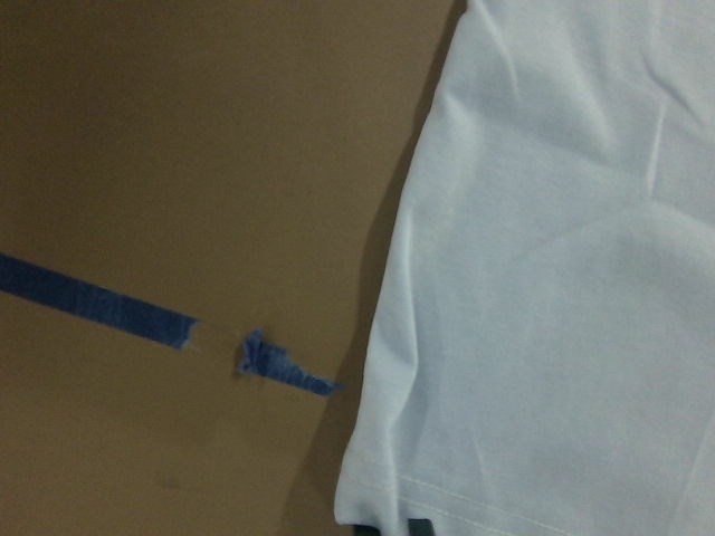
- what depth is the surface at (114, 352) at
- 154 mm.
- How far does the surface at (285, 506) lie from the point of view of this shot?
- 165 mm.
- what depth is the surface at (285, 286) at
- 161 mm.
- Please report the distance between the lens and the surface at (269, 160).
- 159 mm.
